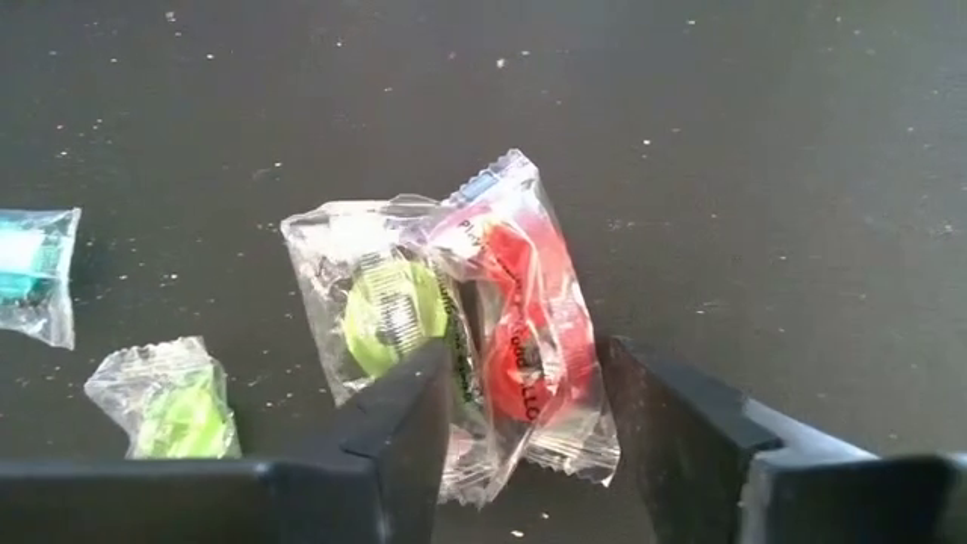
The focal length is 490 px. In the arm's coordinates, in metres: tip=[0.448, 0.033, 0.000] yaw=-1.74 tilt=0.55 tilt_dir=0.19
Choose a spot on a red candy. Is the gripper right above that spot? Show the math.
Red candy: pixel (528, 327)
Going straight down, the gripper lands at: (540, 355)
Offset right in the picture ≈ -0.001 m
Offset up in the picture ≈ 0.006 m
Picture right, in the arm's axes = (cos(yaw), sin(yaw)) = (cos(-1.74), sin(-1.74)) = (-0.168, -0.986)
Picture up, in the arm's axes = (-sin(yaw), cos(yaw)) = (0.986, -0.168)
Move = offset right × picture right + offset up × picture up = -0.001 × (-0.168, -0.986) + 0.006 × (0.986, -0.168) = (0.006, 0.000) m
New position = tip + move = (0.448, 0.033) + (0.006, 0.000) = (0.454, 0.033) m
Length of the move = √(0.006² + 0.000²) = 0.006 m
Lined up (within 0.02 m)? 0.006 < 0.02, so yes
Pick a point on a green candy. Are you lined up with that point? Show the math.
Green candy: pixel (390, 316)
Going straight down, the gripper lands at: (540, 355)
Offset right in the picture ≈ -0.030 m
Offset up in the picture ≈ 0.008 m
Picture right, in the arm's axes = (cos(yaw), sin(yaw)) = (cos(-1.74), sin(-1.74)) = (-0.168, -0.986)
Picture up, in the arm's axes = (-sin(yaw), cos(yaw)) = (0.986, -0.168)
Move = offset right × picture right + offset up × picture up = -0.030 × (-0.168, -0.986) + 0.008 × (0.986, -0.168) = (0.013, 0.028) m
New position = tip + move = (0.448, 0.033) + (0.013, 0.028) = (0.461, 0.061) m
Length of the move = √(0.013² + 0.028²) = 0.031 m
Lined up (within 0.02 m)? 0.031 ≥ 0.02, so no
